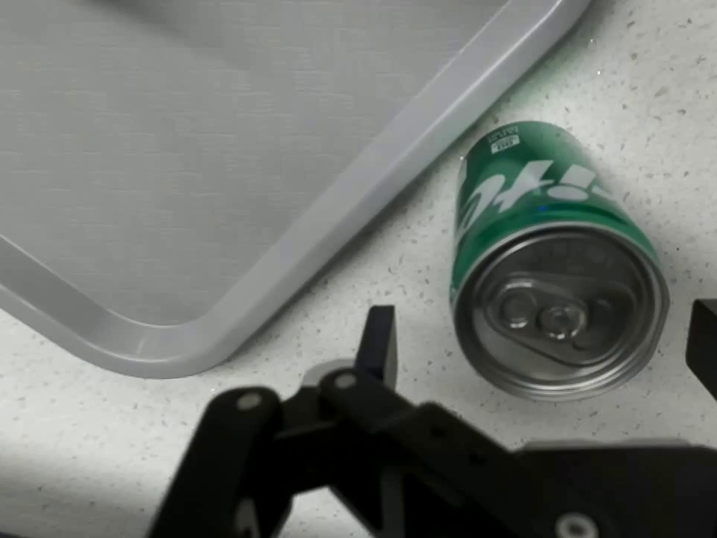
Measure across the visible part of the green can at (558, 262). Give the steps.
Actual size ≈ 5.2 cm
Endpoints: (455, 254), (661, 270)
Apparent size = √((661 − 455)² + (270 − 254)²) = 207 px
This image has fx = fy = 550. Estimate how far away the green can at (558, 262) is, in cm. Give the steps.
Depth = focal length × actual size ÷ apparent size = 550 × 5.2 ÷ 207 = 13.8 cm
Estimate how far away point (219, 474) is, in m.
0.086
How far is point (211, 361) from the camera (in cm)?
25.4
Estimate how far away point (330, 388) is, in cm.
10.9
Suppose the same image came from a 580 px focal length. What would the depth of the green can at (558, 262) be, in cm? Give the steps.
Depth = focal length × actual size ÷ apparent size = 580 × 5.2 ÷ 207 = 14.6 cm
